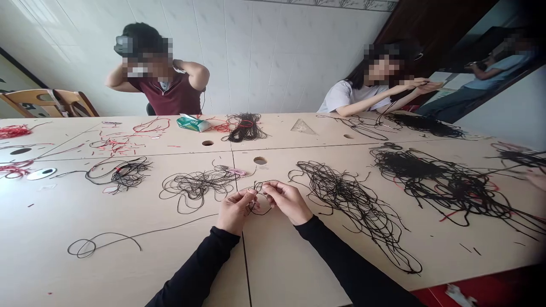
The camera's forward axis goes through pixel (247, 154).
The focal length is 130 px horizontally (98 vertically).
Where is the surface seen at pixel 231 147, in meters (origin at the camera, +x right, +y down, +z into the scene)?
(-0.068, -0.041, 0.583)

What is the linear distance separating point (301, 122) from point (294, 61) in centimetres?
123.5

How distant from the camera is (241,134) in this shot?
67.0 centimetres

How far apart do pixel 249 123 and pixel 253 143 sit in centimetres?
24.2

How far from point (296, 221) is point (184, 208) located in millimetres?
268

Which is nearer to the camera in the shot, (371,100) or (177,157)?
(177,157)

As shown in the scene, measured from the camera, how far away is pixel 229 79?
5.165 ft

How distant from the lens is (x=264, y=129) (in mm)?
729

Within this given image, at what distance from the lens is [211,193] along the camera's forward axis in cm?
38.4

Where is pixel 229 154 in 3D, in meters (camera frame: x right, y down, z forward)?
(-0.074, 0.001, 0.540)

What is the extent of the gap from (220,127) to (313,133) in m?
0.502

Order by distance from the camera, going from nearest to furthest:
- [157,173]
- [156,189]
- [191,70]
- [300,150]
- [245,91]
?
[156,189] < [157,173] < [300,150] < [191,70] < [245,91]

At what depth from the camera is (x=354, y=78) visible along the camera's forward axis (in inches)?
34.91

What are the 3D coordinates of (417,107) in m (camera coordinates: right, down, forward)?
(3.368, -1.221, 2.661)

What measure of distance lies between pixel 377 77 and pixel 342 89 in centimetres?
16.9

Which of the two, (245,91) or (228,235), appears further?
(245,91)

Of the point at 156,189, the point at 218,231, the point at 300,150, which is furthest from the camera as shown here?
the point at 300,150

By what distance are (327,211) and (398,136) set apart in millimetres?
757

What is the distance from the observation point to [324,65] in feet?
4.901

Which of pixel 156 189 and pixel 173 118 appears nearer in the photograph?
pixel 156 189

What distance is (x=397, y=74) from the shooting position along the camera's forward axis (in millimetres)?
804

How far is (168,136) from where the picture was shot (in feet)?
2.162

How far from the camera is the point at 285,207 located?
27.4 cm
